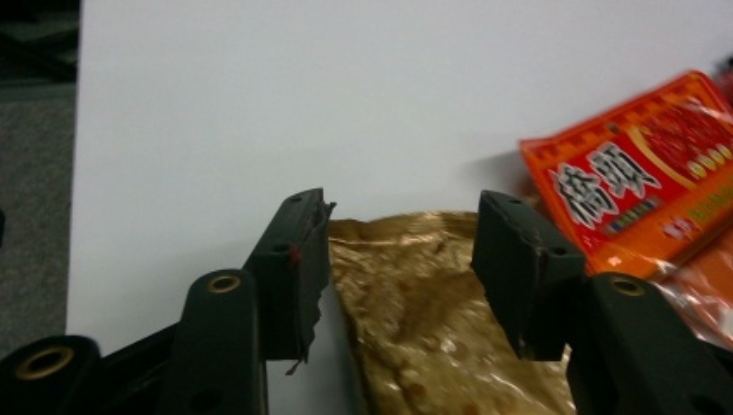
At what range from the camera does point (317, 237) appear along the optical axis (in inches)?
3.51

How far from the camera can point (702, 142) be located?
223 mm

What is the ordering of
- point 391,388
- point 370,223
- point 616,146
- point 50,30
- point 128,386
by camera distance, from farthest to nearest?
point 50,30 > point 616,146 > point 370,223 > point 391,388 > point 128,386

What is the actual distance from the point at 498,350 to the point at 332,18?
0.23 metres

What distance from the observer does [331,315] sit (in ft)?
0.47

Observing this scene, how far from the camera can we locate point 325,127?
0.645ft

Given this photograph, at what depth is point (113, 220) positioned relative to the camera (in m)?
0.15

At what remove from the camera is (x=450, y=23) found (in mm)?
277

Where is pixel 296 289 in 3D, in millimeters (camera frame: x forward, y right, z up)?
(75, -14, -16)

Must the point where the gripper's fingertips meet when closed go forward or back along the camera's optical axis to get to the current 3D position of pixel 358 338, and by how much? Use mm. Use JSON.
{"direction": "forward", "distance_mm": 23}

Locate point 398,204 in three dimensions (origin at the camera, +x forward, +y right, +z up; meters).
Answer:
(0.176, 0.015, 0.001)

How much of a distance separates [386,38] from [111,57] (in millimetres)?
162

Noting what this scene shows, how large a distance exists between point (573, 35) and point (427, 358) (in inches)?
11.37

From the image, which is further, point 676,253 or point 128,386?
point 676,253

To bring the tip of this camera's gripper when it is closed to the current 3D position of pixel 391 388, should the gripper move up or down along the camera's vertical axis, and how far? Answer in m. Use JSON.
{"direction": "down", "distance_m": 0.054}

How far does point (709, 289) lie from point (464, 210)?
105mm

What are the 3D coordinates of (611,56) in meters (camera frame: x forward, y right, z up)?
(0.287, 0.189, 0.117)

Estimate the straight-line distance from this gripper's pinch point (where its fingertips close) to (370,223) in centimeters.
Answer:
4.3

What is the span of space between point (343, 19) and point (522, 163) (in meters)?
0.15

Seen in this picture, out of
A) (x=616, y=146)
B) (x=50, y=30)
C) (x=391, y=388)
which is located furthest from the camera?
(x=50, y=30)

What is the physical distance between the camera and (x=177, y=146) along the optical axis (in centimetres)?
17.5

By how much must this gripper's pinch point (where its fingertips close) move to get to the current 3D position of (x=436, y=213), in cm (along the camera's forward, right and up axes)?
(4.9, 2.1, 0.5)

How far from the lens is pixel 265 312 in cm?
7.6

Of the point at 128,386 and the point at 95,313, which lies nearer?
the point at 128,386

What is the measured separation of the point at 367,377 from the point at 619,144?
189 millimetres

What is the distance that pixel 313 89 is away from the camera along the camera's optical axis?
0.695ft

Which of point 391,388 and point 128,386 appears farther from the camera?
point 391,388
